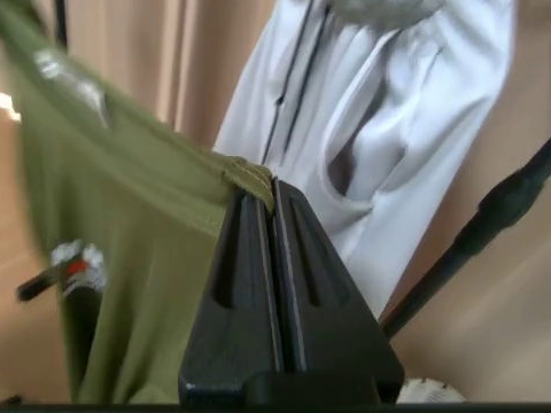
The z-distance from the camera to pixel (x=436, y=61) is 24 cm.
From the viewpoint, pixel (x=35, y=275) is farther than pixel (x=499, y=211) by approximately 58 cm.
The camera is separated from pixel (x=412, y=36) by 26 cm.
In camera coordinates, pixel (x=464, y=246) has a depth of 40 cm.
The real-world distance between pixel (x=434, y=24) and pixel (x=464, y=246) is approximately 24 cm.
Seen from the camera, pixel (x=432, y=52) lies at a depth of 24 cm.
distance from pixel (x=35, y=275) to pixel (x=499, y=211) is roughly 104 cm
